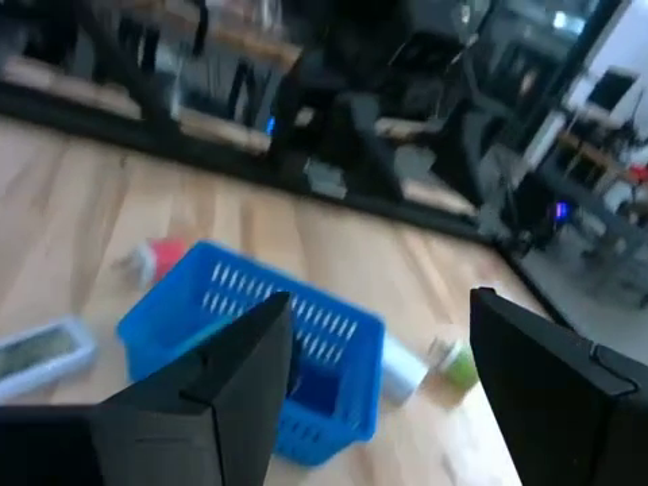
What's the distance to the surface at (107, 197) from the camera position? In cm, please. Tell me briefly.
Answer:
Relative to the camera, the surface at (107, 197) sits at a depth of 43.0 centimeters.
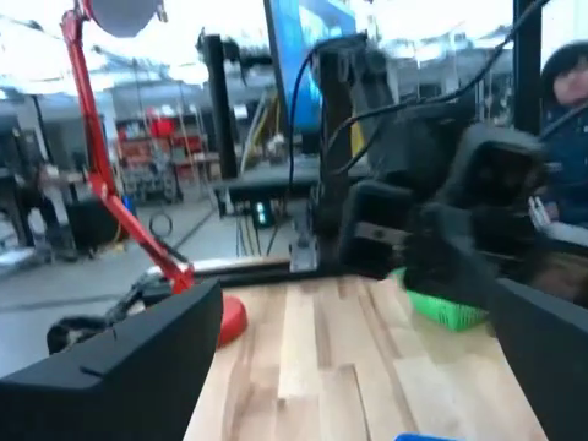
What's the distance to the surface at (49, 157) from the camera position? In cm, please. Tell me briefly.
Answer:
Relative to the camera, the surface at (49, 157) sits at a depth of 446.7 centimeters.
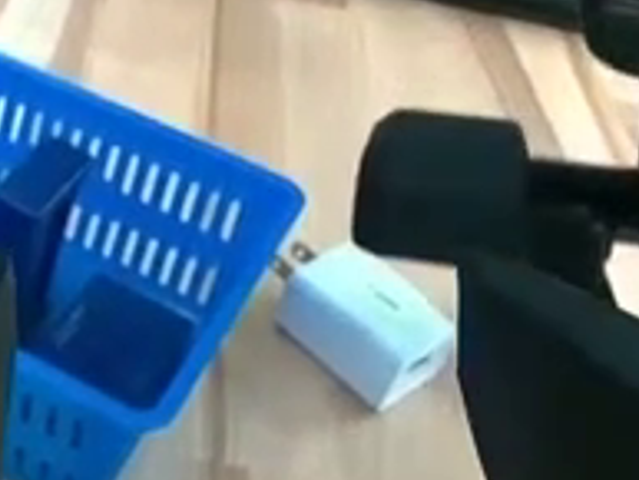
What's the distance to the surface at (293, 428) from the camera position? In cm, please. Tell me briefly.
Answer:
Relative to the camera, the surface at (293, 428) sits at a depth of 33.3 centimeters.
